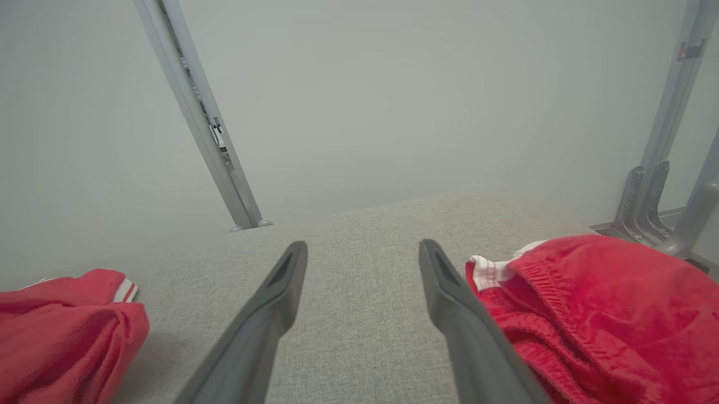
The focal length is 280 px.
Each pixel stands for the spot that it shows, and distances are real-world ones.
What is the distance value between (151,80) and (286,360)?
0.638 m

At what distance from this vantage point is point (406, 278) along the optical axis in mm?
258

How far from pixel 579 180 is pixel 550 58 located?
316 mm

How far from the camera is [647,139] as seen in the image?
0.634m

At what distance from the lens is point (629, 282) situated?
16.2 cm

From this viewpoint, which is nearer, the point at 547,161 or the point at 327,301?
the point at 327,301

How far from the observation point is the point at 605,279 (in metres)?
0.171

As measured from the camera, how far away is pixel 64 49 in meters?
0.507

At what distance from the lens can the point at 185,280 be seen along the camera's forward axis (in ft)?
1.024

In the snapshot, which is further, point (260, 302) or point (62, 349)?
point (62, 349)

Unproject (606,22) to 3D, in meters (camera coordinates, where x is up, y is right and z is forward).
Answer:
(0.404, 0.494, 0.515)

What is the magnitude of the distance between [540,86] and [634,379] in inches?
25.57

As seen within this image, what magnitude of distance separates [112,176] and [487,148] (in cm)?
88.7

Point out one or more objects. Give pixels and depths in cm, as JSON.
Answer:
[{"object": "red shorts", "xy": [61, 325], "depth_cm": 16.2}]

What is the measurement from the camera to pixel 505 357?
61 millimetres

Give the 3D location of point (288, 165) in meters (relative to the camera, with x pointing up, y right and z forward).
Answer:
(0.140, -0.166, 0.654)

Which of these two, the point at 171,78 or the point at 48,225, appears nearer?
the point at 171,78

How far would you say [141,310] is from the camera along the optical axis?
0.186 metres
